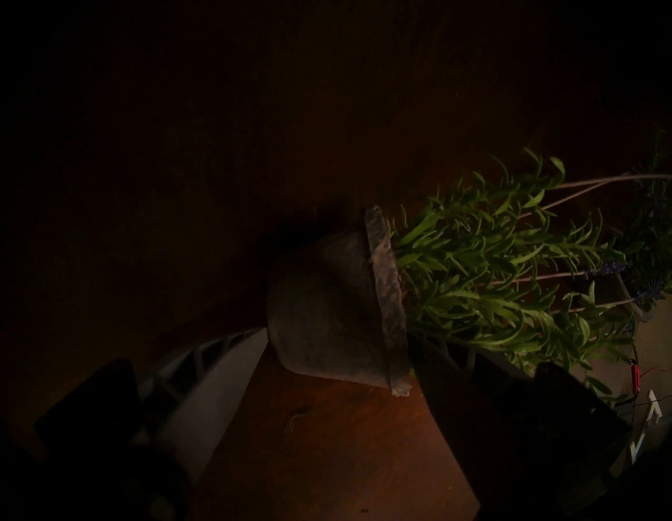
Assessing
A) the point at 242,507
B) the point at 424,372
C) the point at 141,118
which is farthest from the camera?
the point at 242,507

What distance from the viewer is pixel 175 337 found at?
154 millimetres

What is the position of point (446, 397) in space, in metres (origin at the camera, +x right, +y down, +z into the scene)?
(0.036, 0.044, 0.077)

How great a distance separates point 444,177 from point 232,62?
220 millimetres

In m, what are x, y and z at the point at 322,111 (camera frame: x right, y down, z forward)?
(-0.005, -0.061, 0.099)

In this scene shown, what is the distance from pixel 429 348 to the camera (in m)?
0.087

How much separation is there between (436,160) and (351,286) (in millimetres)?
154

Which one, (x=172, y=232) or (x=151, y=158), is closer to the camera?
(x=151, y=158)

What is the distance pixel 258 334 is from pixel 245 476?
92 mm

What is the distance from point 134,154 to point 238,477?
0.164 meters

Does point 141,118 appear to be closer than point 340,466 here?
Yes

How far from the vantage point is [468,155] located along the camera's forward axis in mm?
231

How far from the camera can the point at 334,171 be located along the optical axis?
13.6 centimetres

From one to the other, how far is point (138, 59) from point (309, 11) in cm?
5.0

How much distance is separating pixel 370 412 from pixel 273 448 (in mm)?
62

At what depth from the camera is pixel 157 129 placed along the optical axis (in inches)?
2.63

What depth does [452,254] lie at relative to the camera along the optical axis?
0.105 meters

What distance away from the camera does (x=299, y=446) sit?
5.39 inches

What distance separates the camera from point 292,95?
0.086 meters

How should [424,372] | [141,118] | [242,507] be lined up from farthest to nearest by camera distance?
[242,507], [424,372], [141,118]

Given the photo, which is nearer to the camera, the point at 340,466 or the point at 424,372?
the point at 424,372

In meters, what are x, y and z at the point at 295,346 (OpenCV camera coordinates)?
(-0.018, 0.038, 0.114)

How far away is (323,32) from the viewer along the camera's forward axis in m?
0.072
